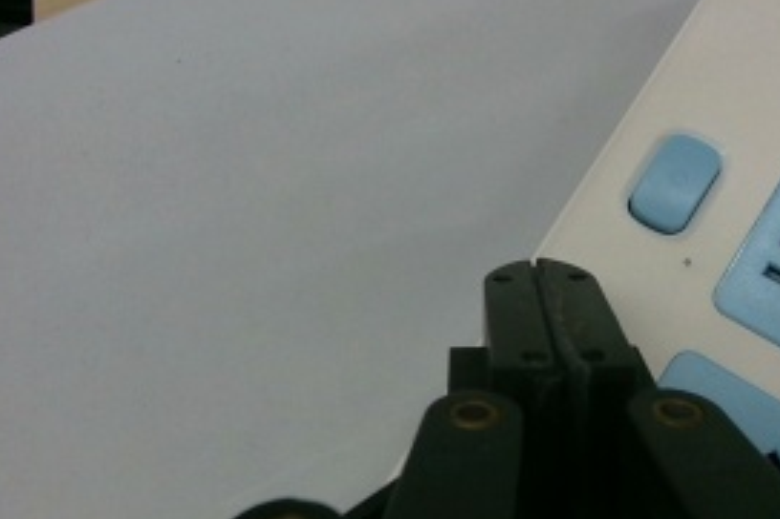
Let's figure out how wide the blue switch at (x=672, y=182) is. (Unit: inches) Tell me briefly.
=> The blue switch at (x=672, y=182) has a width of 0.5 inches.
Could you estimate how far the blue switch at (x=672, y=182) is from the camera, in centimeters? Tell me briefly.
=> The blue switch at (x=672, y=182) is at a depth of 11.2 centimeters.
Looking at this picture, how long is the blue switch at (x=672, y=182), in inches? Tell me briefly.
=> Along its longest axis, the blue switch at (x=672, y=182) measures 0.7 inches.
